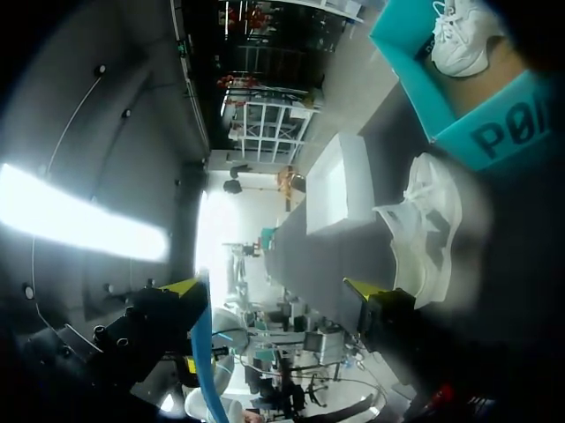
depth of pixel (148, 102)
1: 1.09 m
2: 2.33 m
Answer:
2: 2.33 m
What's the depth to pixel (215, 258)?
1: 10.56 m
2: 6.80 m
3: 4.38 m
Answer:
3: 4.38 m
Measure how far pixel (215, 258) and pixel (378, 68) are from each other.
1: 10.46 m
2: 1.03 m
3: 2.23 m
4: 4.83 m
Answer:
4: 4.83 m
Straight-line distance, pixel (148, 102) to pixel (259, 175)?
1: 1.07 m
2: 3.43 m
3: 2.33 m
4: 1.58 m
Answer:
2: 3.43 m
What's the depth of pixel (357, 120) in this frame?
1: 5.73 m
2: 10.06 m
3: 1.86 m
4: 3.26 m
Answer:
3: 1.86 m
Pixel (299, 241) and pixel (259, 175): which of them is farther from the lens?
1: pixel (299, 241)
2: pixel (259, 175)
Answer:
2: pixel (259, 175)
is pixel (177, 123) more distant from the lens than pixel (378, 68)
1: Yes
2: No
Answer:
1: Yes
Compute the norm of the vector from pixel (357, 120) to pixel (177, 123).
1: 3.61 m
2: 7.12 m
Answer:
1: 3.61 m
